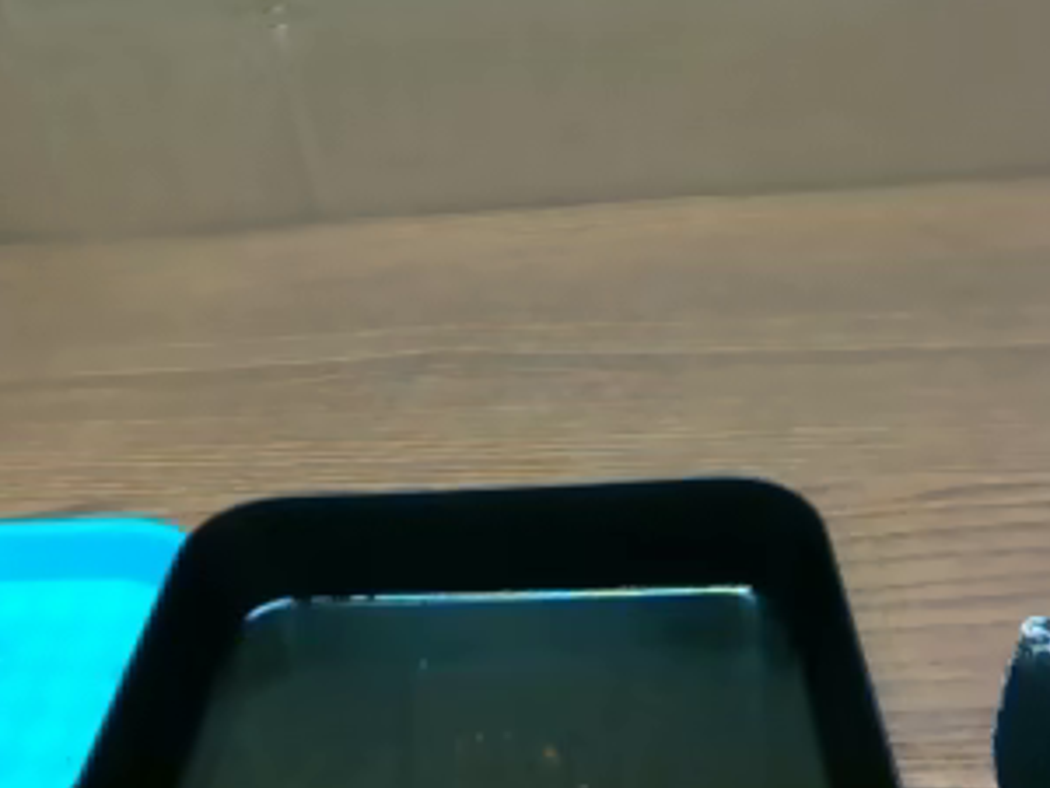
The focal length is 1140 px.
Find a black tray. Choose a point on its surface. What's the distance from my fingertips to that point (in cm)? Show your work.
Where the fingertips would meet: pixel (445, 678), depth ≈ 9.5 cm
Black tray: pixel (502, 688), depth ≈ 32.3 cm
Ahead = object depth - fingertip depth = 32.3 - 9.5 = 22.8 cm
Right of the fingertips ≈ 1.6 cm
Down from the fingertips ≈ 8.7 cm
Distance = √(ahead² + right² + down²) = √(22.8² + 1.6² + 8.7²) = 24.5 cm
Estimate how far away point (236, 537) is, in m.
0.349
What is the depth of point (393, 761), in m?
0.305
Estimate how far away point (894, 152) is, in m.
0.596
